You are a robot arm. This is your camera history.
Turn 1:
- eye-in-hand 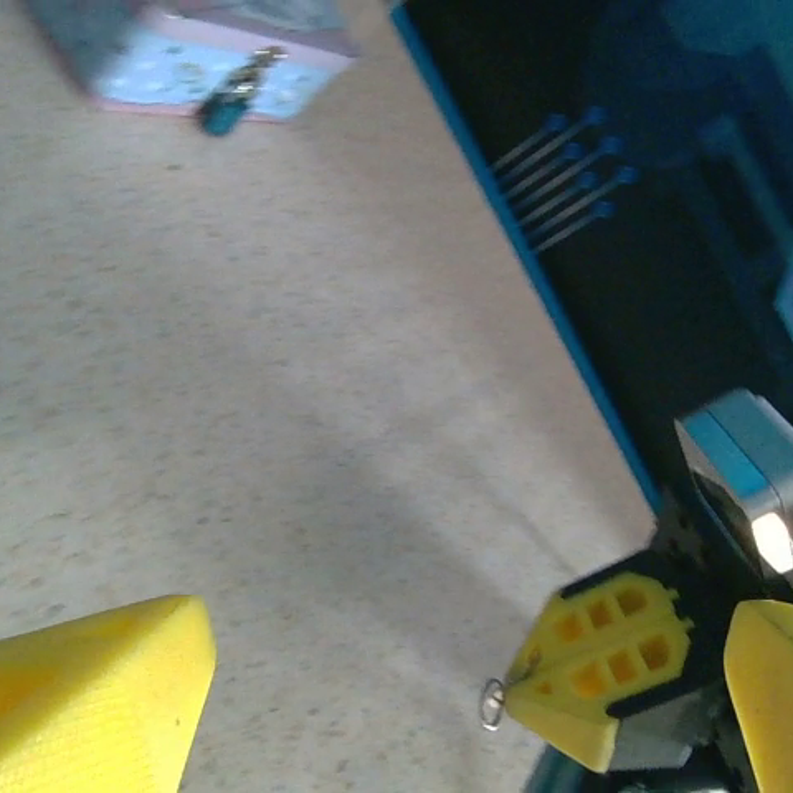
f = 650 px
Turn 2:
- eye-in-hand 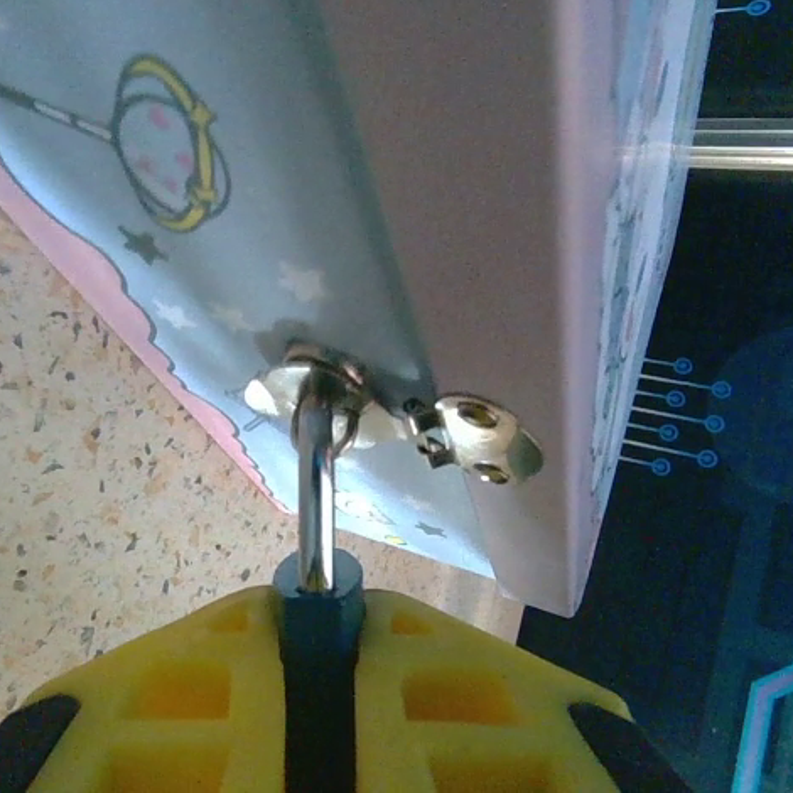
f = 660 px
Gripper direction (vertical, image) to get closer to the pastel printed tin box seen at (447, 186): up.
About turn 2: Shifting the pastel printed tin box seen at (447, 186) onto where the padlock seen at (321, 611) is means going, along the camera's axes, 0.3 inches left, 1.5 inches down and 1.1 inches forward.
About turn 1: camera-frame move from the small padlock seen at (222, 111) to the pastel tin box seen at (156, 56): 0.4 inches left, 0.0 inches up and 2.5 inches back
